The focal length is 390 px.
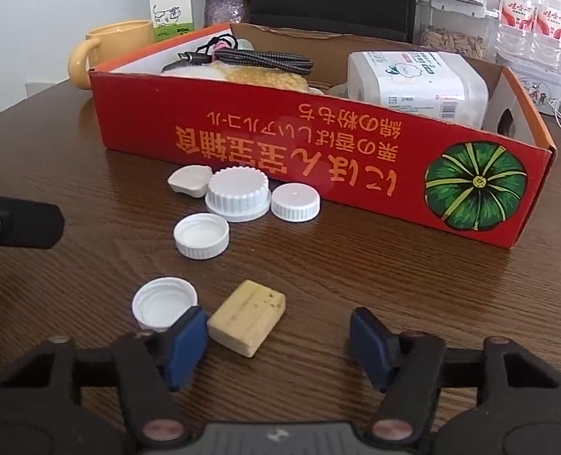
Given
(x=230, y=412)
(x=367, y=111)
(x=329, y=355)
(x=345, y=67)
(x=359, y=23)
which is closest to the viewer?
(x=230, y=412)

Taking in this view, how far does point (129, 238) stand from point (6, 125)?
12.67 inches

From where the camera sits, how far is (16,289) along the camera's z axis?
0.179 meters

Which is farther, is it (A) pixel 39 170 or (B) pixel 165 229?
(A) pixel 39 170

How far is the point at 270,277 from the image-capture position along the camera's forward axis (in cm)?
19.5

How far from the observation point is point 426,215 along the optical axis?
22.2cm

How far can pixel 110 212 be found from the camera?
23.6 cm

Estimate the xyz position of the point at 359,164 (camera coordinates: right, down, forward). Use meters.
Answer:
(0.045, -0.036, 0.221)

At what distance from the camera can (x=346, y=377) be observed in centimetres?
15.0

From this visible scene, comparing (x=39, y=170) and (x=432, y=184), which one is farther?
(x=39, y=170)

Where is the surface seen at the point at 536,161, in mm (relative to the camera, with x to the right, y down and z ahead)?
(135, -34, 172)

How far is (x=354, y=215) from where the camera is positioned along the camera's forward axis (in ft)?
0.776

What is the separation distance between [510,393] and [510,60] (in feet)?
1.724

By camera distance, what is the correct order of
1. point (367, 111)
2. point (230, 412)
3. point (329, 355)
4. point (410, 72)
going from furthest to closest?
point (410, 72)
point (367, 111)
point (329, 355)
point (230, 412)

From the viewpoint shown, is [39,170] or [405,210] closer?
[405,210]

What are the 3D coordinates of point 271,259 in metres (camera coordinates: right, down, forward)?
(-0.005, 0.017, 0.205)

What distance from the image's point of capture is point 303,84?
0.979 ft

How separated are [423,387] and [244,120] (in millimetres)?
198

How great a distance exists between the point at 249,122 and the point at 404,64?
0.107 meters

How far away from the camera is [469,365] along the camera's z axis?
0.285 ft

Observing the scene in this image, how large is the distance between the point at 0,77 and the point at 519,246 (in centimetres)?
164.6

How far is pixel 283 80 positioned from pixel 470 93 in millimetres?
143

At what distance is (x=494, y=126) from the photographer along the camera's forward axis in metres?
0.313
